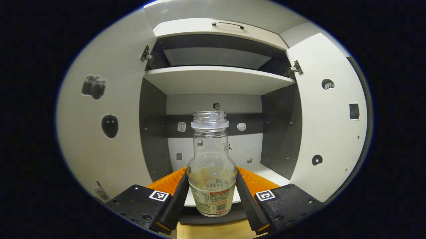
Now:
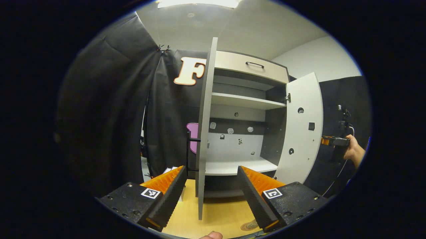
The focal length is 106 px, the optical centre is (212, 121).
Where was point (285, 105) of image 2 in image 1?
[293, 80]
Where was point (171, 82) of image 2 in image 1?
hidden
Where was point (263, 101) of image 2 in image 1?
[255, 73]
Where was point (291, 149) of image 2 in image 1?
[317, 157]
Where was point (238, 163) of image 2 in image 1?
hidden
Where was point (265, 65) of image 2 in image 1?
[245, 26]
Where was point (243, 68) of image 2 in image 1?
[208, 28]
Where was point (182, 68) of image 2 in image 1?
hidden
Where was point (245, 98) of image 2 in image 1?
[217, 69]
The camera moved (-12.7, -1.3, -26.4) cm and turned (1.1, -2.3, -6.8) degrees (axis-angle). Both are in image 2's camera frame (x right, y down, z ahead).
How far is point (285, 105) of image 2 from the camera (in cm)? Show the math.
In image 1: (293, 80)
Lens distortion: too large to triangulate
Depth ~ 52.0 cm
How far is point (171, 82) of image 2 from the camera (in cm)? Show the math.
In image 1: hidden, so can't triangulate
Depth ~ 76.2 cm
